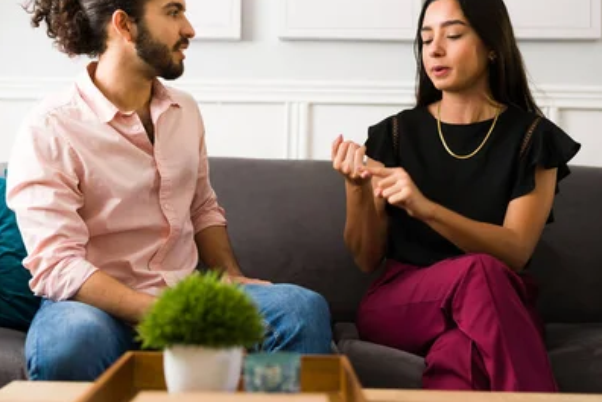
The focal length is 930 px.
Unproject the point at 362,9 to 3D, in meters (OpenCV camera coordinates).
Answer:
(0.19, -0.59, 2.83)

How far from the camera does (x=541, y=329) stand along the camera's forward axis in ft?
6.63

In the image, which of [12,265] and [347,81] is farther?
[347,81]

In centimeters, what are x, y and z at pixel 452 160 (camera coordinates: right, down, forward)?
(36, -10, 223)

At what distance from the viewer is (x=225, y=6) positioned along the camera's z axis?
9.28 feet

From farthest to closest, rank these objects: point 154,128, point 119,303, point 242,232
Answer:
point 242,232
point 154,128
point 119,303

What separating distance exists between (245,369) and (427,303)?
2.76 feet

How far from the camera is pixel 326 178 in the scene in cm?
251

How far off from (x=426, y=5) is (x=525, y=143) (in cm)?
43

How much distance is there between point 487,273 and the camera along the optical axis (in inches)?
72.6

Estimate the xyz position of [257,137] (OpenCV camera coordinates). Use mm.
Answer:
(-135, -197, 2876)

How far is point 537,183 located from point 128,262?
943 mm

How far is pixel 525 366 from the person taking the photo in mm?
1744

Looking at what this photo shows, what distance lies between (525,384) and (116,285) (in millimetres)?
780

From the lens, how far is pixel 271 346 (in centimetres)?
180

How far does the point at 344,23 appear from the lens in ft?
9.30

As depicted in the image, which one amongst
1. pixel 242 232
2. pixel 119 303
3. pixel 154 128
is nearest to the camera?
pixel 119 303

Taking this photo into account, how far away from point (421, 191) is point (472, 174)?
0.13 metres

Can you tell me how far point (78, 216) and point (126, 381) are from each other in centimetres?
65

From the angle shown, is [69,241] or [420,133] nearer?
[69,241]

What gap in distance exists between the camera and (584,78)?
9.43 ft

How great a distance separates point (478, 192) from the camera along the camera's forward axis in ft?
7.18

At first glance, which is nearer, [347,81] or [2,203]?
[2,203]
